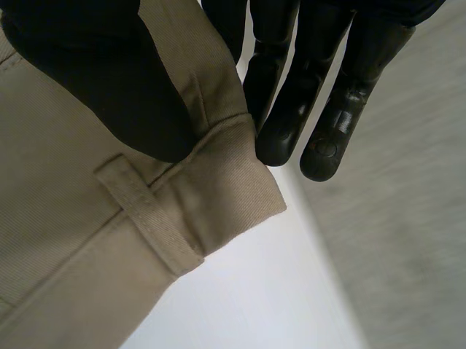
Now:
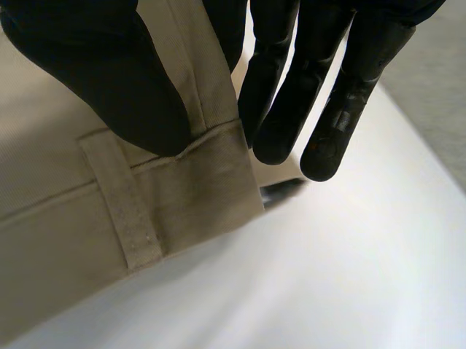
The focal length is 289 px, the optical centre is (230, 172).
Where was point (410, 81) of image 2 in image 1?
[334, 235]
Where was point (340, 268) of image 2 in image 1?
out of view
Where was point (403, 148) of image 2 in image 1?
[317, 308]
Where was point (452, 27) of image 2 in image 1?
[374, 202]
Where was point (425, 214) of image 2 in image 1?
out of view
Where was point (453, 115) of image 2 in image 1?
[366, 280]
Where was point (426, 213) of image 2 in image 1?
out of view
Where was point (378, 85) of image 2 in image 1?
[307, 229]
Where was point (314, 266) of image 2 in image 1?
out of view
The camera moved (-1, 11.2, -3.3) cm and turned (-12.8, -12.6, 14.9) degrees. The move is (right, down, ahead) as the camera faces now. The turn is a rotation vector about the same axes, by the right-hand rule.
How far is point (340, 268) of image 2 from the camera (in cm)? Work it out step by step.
Match in image 1: out of view, so can't triangulate
Depth by eye ≈ 36.6 cm
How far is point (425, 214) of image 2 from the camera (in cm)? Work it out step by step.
Match in image 1: out of view, so can't triangulate
Depth by eye ≈ 48.5 cm
